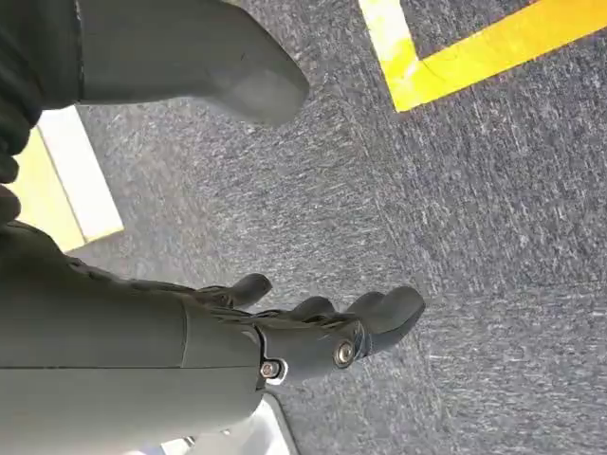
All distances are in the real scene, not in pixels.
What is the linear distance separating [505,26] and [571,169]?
197mm

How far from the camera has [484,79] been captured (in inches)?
21.25

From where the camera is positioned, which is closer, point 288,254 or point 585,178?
point 585,178

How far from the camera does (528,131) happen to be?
1.720ft

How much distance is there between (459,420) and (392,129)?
0.53 metres

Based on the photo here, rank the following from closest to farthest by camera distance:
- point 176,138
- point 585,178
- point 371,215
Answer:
1. point 585,178
2. point 371,215
3. point 176,138

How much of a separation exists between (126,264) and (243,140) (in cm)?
80.5

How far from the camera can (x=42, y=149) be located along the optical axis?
1.28 meters

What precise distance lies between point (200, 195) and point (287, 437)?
67.7cm

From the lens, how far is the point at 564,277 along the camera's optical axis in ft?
1.80

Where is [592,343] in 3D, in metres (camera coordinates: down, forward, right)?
(0.160, 0.552, 0.397)

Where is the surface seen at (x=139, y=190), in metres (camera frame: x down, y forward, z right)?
(-0.110, 1.207, -0.479)

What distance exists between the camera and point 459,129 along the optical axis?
1.905 ft

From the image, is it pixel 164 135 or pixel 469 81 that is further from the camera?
pixel 164 135

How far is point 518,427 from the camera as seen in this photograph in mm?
659

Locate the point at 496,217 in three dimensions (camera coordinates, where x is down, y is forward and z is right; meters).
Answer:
(-0.014, 0.584, 0.278)

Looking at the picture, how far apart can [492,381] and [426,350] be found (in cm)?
11.7

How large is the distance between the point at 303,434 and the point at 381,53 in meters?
0.92

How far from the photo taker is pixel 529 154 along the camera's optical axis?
0.53 m

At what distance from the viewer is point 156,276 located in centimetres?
131.8

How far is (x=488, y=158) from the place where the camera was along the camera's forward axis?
1.862 feet

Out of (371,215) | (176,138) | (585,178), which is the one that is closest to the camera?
(585,178)
